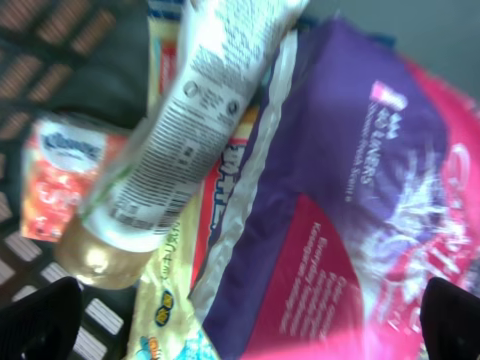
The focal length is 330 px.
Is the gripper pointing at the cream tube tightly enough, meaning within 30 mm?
No.
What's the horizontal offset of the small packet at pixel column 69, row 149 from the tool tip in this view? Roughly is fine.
97 mm left to line up with the small packet at pixel column 69, row 149.
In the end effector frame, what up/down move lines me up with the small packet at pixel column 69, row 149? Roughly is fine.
9 mm up.
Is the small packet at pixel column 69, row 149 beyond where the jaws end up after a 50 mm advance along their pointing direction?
Yes.
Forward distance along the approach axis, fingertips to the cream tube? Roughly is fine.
61 mm from the fingertips.
